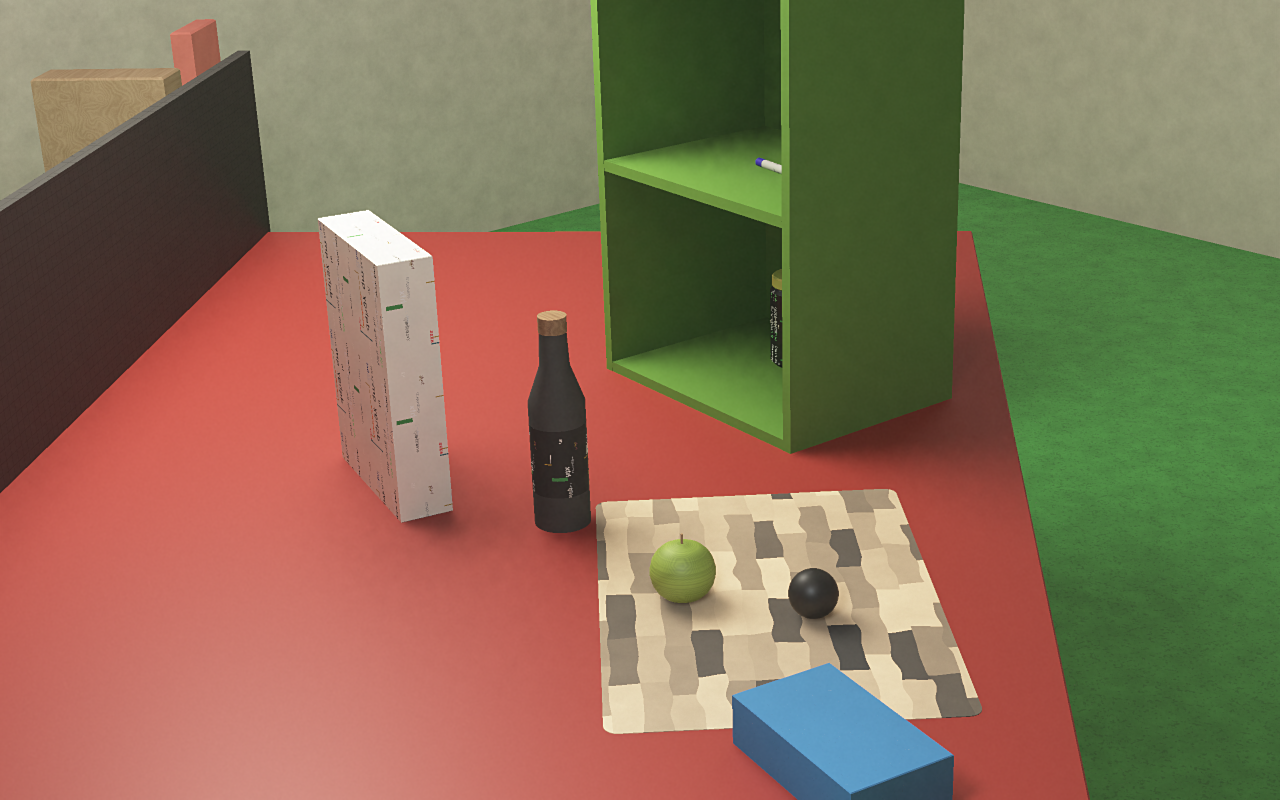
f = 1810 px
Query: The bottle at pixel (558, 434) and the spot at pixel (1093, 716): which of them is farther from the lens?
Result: the spot at pixel (1093, 716)
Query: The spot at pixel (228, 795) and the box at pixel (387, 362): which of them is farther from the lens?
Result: the box at pixel (387, 362)
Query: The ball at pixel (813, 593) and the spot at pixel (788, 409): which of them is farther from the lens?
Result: the spot at pixel (788, 409)
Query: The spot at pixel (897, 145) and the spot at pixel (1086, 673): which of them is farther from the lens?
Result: the spot at pixel (1086, 673)
